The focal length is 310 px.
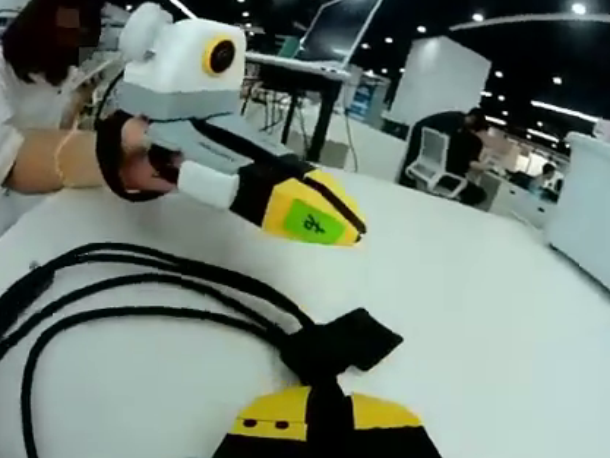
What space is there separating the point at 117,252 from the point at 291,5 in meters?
1.648

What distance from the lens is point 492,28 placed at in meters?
3.088

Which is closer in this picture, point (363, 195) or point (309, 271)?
point (309, 271)

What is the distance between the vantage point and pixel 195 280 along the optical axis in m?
0.180

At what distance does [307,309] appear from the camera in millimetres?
182

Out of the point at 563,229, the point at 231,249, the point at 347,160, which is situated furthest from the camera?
the point at 347,160

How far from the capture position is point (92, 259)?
16.3 cm

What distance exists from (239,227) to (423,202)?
388 mm

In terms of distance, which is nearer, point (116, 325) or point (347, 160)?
point (116, 325)

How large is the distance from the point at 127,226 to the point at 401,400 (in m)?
0.222

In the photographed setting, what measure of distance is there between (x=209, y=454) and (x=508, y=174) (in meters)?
3.713

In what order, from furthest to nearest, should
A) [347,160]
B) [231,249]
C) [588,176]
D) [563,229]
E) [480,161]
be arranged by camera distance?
1. [480,161]
2. [347,160]
3. [563,229]
4. [588,176]
5. [231,249]

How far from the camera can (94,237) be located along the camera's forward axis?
0.188 m

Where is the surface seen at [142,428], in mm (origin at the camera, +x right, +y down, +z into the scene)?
(-64, 73, 87)

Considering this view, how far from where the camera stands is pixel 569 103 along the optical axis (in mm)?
3359

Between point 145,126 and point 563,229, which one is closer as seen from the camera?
point 145,126

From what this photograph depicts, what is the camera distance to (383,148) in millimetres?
2081

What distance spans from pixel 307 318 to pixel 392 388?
2.35 inches

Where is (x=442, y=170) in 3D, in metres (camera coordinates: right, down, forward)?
(1.347, -0.596, 2.810)

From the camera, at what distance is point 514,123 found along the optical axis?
4.453 meters

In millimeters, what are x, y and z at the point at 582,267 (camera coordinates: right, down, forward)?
(594, 75, 462)

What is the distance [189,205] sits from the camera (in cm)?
27.5

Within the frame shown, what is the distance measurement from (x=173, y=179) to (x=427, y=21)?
5.254 metres
